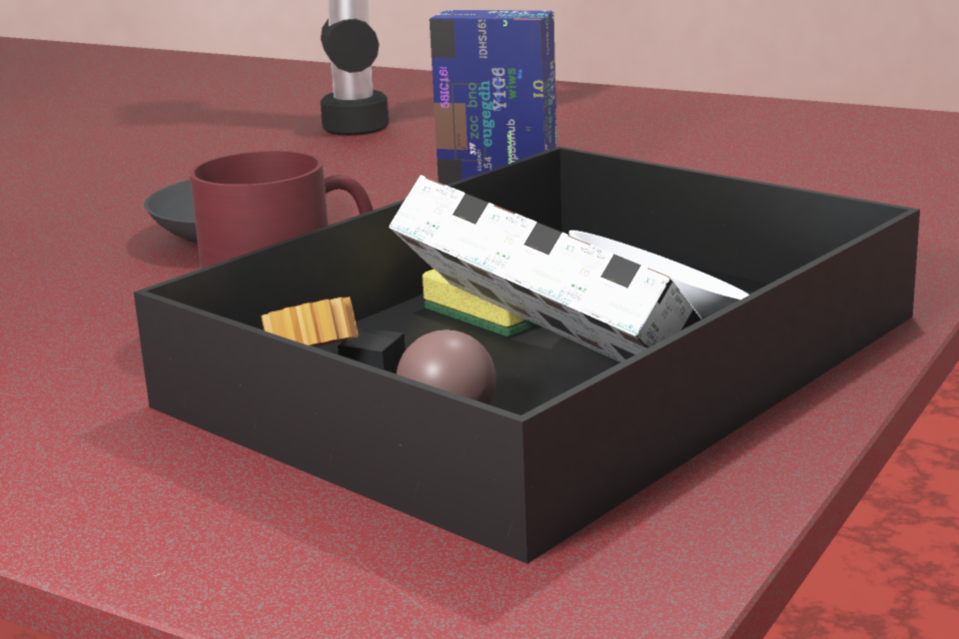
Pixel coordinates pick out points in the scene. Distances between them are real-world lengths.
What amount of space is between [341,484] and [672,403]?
18.1 centimetres

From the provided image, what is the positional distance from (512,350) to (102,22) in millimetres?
2452

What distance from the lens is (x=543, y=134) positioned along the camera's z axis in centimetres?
114.6

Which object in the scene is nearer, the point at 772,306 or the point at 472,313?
the point at 772,306

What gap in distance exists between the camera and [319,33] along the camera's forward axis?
3358 mm

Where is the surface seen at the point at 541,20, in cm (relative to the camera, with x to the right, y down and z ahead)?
(4.8, -23.0, 111.6)

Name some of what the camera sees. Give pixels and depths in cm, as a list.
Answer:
- box (541, 273): 83.6 cm

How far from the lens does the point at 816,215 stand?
98.7 cm

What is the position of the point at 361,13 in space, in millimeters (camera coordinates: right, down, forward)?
(-120, -311, 1475)

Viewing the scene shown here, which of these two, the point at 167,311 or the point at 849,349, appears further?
the point at 849,349

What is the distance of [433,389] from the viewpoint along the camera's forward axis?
0.704 metres

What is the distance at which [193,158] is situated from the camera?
1444 millimetres

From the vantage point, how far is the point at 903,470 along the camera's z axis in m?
2.583

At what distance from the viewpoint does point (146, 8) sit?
124.84 inches

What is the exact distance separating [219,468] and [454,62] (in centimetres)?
46.5

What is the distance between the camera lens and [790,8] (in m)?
3.906

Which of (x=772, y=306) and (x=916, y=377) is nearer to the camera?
(x=772, y=306)

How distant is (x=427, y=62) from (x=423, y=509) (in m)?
2.857
